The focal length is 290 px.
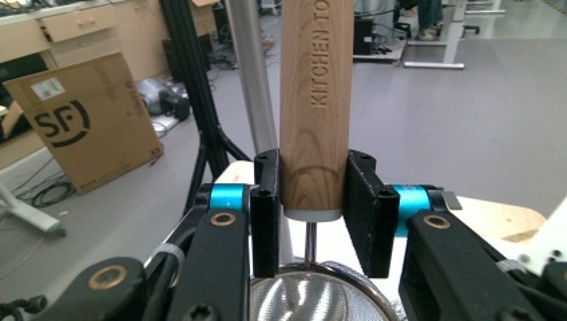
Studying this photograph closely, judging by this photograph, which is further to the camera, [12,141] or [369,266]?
[12,141]

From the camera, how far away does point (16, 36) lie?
1.897 meters

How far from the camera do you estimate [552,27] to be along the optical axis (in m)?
3.321

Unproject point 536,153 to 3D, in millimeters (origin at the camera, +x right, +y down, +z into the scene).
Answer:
(1378, -41, 1567)

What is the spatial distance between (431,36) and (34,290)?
4021 mm

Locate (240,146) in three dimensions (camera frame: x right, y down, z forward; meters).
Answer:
(-0.287, -0.094, 1.917)

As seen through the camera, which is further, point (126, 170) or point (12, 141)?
point (12, 141)

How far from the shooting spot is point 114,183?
1.703 meters

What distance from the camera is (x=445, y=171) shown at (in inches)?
59.60

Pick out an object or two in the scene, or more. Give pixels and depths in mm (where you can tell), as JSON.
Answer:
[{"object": "handle", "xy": [314, 100], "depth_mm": 90}, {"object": "mesh bowl", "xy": [314, 298]}]

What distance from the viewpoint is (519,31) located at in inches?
131.93

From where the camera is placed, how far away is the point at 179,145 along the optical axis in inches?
78.43

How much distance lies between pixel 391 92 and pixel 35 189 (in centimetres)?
254.2

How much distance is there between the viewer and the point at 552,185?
1368 mm

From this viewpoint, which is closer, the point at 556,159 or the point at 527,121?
the point at 556,159

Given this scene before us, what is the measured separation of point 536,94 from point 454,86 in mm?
535

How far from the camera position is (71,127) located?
148.6 cm

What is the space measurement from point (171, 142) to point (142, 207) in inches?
25.23
